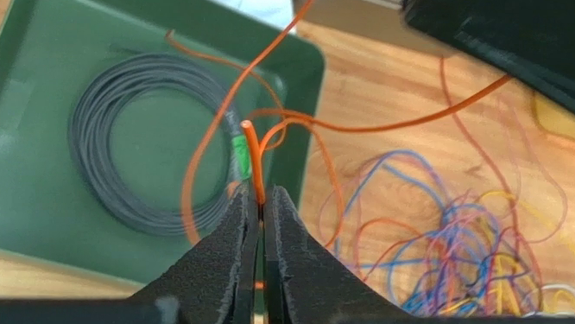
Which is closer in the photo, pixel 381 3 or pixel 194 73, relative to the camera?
pixel 194 73

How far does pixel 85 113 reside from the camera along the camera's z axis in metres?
0.36

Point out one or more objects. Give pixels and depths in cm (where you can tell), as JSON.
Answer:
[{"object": "green tray", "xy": [28, 37], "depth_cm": 35.3}, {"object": "cables", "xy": [457, 257]}, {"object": "grey wire coil", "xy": [138, 147]}]

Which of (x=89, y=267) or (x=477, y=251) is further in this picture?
(x=477, y=251)

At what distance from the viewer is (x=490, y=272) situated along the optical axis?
0.49 meters

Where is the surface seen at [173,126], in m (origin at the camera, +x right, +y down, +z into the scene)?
(-0.079, -0.025, 0.387)

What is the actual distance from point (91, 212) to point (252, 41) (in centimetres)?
15.8

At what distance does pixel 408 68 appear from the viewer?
50.5cm

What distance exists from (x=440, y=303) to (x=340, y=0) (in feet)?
0.83

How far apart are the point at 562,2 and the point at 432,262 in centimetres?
36.8

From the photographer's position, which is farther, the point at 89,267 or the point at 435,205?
the point at 435,205

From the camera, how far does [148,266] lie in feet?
1.18

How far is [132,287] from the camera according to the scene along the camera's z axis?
0.35 meters

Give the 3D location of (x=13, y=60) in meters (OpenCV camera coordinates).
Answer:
(-0.174, -0.065, 0.344)

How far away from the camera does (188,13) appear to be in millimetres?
372

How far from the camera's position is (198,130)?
1.295ft

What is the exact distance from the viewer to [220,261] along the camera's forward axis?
0.09m

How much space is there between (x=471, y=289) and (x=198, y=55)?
292 millimetres
